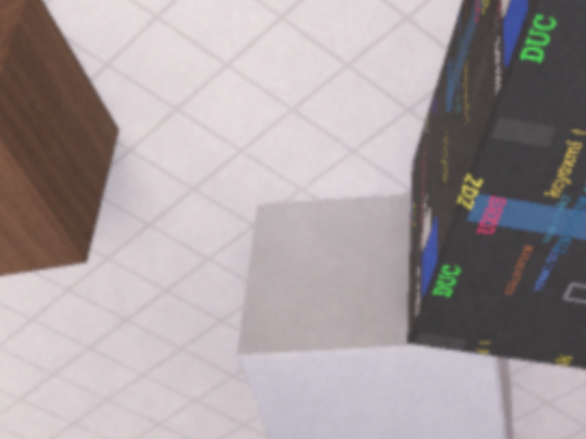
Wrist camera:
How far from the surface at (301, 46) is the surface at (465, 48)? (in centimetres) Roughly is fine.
4 cm
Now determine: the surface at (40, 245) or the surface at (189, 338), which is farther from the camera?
The surface at (189, 338)
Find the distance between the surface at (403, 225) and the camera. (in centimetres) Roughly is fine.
25 cm
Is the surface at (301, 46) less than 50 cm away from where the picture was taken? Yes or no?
Yes
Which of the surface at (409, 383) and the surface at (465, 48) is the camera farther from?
The surface at (409, 383)
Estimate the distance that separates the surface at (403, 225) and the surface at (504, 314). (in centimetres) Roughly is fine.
5 cm
